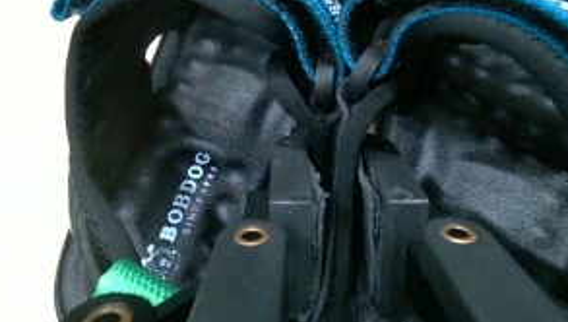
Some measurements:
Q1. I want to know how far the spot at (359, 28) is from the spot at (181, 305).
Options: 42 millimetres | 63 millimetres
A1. 63 millimetres

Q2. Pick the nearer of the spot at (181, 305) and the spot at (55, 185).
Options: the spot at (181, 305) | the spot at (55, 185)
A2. the spot at (181, 305)

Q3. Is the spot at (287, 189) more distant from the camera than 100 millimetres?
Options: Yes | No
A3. No

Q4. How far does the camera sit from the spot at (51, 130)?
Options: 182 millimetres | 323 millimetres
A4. 182 millimetres

